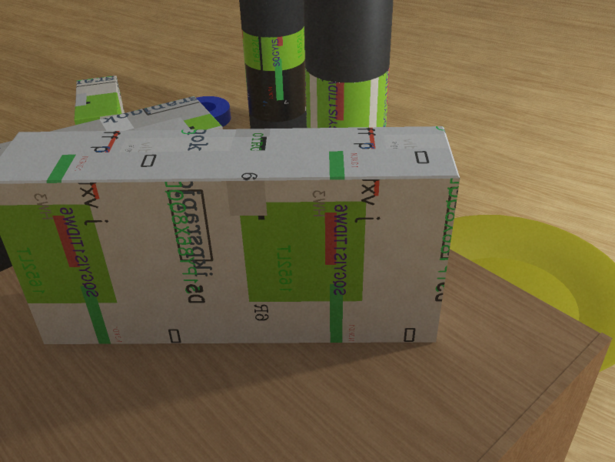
**Question:** Camera-to-point 12,416 range? (in millimetres)
**Answer:** 272

**Question:** Hey, which is nearer the camera, the box at 231,233 or point 113,43?
**Answer:** box at 231,233

**Question:** i need the depth for point 572,239
(in millimetres)
**Answer:** 641

**Question:** Point 255,59 closer than point 284,162?
**Answer:** no

**Question:** Which is farther away in this picture, point 288,41 or point 182,173?
**Answer:** point 288,41

**Question:** What is the direct line distance between point 284,162 and the box at 231,233? (in millimetres)
**Answer:** 37

**Question:** For the log: distance between point 288,41 and point 572,239? (in millimetres)
**Answer:** 387

